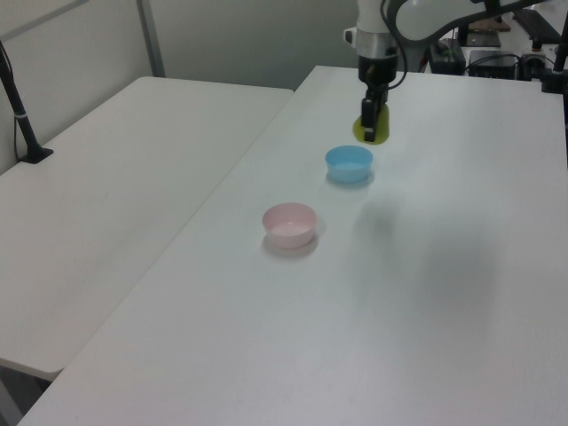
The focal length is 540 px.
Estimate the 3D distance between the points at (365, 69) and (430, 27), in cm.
19.9
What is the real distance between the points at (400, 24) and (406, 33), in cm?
1.6
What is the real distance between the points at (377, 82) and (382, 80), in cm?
1.0
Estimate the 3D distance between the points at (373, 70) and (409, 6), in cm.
18.9
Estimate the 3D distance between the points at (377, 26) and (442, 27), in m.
0.150
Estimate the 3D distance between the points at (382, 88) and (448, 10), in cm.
26.0
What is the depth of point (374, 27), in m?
0.973
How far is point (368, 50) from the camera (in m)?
1.000
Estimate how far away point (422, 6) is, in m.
0.839
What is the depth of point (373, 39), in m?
0.984
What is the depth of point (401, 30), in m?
0.869
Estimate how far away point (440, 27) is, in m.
0.852
